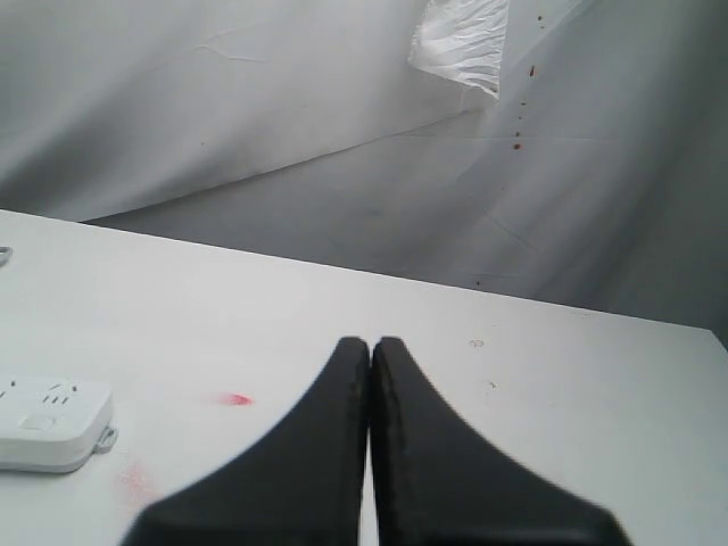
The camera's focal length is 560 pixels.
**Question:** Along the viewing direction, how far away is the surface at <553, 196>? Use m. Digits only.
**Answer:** 0.969

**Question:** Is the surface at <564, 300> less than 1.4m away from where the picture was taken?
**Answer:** Yep.

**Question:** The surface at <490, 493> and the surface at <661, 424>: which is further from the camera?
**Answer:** surface at <661, 424>

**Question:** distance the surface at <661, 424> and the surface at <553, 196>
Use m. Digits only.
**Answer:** 0.526

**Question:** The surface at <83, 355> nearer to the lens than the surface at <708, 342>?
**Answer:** Yep.

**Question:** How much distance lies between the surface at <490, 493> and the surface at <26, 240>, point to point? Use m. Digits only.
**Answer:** 0.768

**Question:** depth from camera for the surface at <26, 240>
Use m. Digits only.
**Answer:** 0.697

